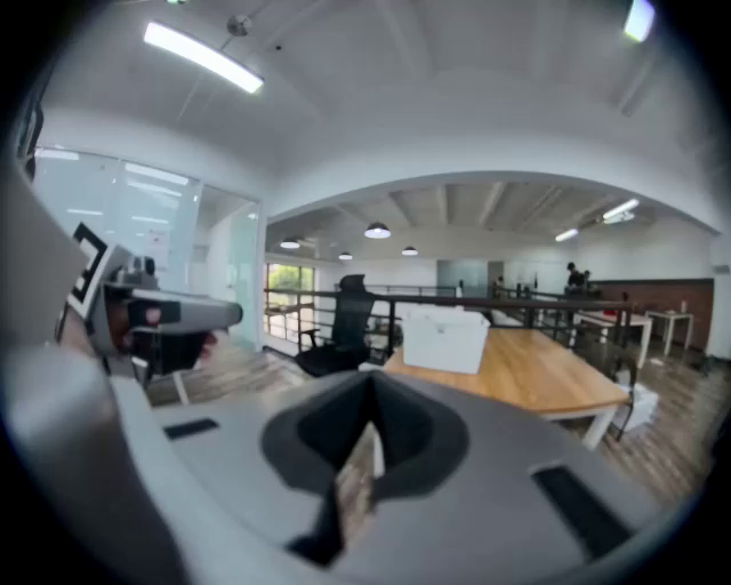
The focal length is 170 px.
depth to the point at x=474, y=202 (metres)	4.62
the point at x=350, y=179 distance to camera (metres)	1.84
the point at x=390, y=176 z-depth (metres)	1.62
the point at x=265, y=349 z-depth (metres)	2.50
